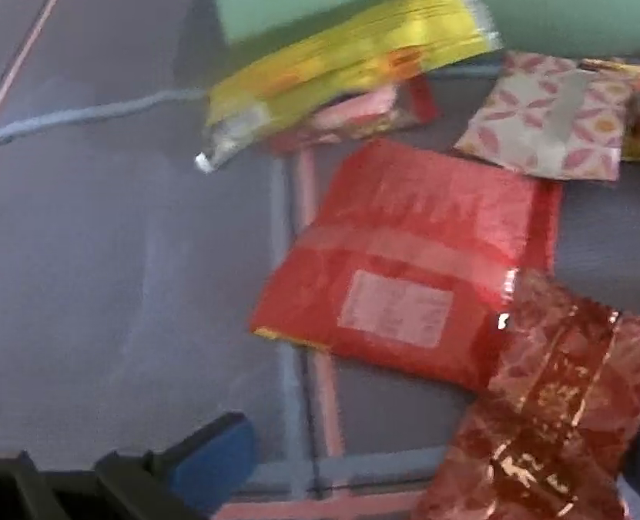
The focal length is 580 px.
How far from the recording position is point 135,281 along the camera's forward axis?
7.72 inches

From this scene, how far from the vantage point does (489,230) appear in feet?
0.573

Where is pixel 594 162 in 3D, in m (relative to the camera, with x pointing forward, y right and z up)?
(0.183, 0.095, 0.035)

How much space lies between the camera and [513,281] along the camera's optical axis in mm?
166

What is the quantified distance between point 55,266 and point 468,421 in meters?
0.159

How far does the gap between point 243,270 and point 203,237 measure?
21 millimetres

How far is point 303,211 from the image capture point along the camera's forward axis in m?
0.205

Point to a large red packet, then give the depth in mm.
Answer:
[413, 256], 174 mm

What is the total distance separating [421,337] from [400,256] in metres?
0.027

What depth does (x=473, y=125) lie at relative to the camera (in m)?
0.205

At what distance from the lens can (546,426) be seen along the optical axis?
13.0 centimetres

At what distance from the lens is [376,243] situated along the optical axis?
178 millimetres

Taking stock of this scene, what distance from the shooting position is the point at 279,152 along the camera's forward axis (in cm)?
22.1

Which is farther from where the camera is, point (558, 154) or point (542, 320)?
point (558, 154)

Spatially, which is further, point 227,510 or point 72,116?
point 72,116

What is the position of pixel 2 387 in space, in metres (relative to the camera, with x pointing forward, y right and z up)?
(0.179, -0.116, -0.043)

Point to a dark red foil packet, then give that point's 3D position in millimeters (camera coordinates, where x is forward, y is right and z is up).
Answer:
(544, 441), at (129, 54, -45)

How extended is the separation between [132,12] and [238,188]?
156 mm

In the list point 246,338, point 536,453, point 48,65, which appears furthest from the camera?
point 48,65
